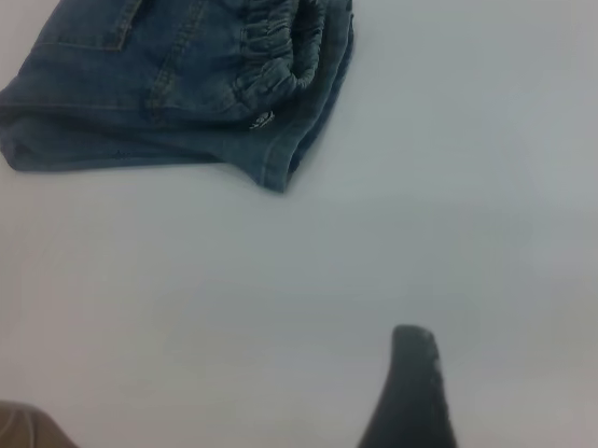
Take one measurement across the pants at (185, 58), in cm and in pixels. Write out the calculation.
Actual span ≈ 25.6 cm
Edges: (34, 46), (345, 71)
Apparent span = √((345 − 34)² + (71 − 46)²) = 312 px
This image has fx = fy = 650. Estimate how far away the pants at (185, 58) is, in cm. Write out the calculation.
Depth = focal length × actual span / apparent span = 650 × 25.6 / 312 = 53.3 cm
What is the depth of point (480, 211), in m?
0.45
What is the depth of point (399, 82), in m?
0.52
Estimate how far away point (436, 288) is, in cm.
42.8
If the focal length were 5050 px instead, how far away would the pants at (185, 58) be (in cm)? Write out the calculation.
Depth = focal length × actual span / apparent span = 5050 × 25.6 / 312 = 414.4 cm
